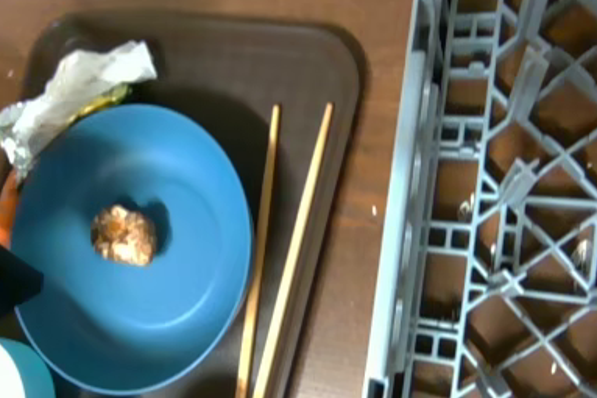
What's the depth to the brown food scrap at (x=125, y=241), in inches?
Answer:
around 14.8 inches
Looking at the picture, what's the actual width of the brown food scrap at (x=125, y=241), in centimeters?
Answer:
around 3.8 centimeters
